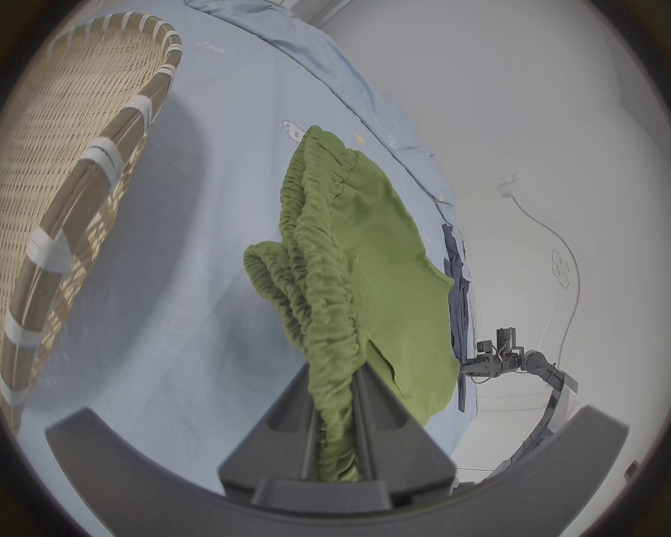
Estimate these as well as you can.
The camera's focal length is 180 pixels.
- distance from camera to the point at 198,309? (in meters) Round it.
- That's 0.10m.
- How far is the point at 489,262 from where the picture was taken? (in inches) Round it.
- About 34in.
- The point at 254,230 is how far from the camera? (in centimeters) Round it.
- I'd say 14cm.
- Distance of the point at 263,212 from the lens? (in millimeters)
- The depth is 146mm.
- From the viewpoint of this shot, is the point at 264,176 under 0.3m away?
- Yes
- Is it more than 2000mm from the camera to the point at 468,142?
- No
